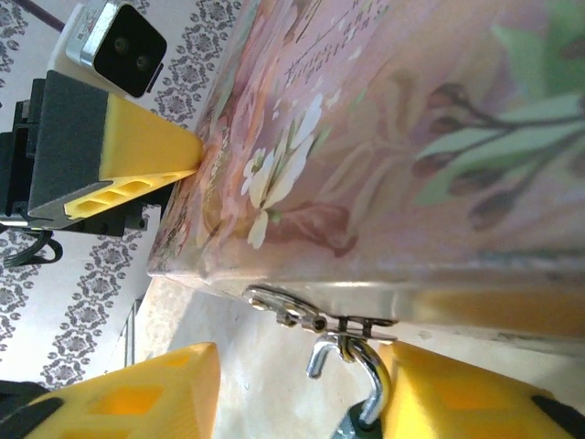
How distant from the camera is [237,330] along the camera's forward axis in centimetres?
26.2

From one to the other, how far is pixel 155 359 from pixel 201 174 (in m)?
0.076

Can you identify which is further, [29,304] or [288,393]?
[29,304]

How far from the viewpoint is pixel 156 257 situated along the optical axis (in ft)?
0.496

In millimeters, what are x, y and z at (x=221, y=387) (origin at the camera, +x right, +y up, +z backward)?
(-50, -115, -250)

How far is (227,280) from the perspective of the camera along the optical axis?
0.079m

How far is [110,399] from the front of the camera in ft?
0.221

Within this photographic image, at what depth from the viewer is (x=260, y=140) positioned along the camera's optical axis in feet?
0.289

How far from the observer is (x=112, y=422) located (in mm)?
58

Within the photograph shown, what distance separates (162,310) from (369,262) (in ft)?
1.584

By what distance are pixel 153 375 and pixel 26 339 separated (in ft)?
2.387

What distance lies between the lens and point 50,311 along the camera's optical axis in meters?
0.631

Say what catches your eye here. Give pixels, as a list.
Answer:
- small metal hasp [302,315]
- silvery shackle [376,388]

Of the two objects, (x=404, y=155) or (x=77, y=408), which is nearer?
(x=404, y=155)

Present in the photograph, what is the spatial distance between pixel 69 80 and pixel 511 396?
17.3 centimetres

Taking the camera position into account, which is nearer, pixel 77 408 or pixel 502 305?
pixel 502 305

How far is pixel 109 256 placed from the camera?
25.60 inches

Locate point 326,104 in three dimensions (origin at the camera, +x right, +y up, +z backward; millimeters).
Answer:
(6, 20, -62)
